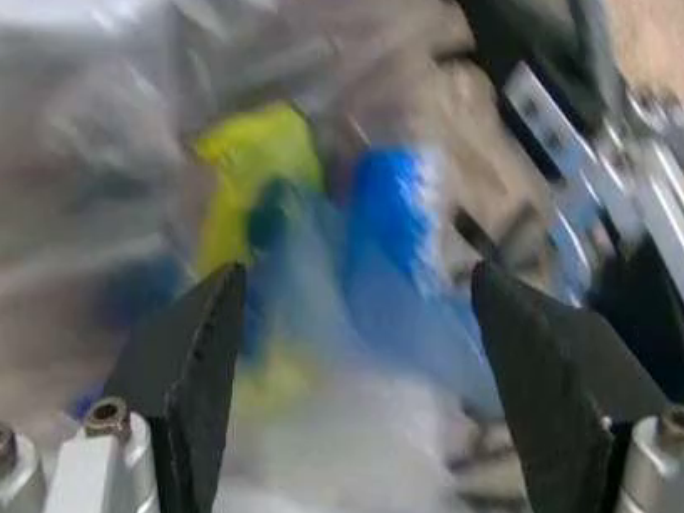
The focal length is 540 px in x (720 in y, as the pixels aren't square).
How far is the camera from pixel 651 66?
695mm

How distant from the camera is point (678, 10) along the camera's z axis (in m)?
0.730

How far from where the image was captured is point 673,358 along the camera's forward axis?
0.453 ft

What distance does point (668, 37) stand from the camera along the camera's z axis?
713 mm

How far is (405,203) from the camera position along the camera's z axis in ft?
0.586

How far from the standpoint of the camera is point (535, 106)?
6.87 inches

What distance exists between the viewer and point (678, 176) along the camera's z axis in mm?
151

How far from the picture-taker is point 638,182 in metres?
0.150

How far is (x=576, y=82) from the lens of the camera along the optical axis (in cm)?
17.3

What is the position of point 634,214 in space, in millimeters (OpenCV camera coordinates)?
(78, -8, 150)
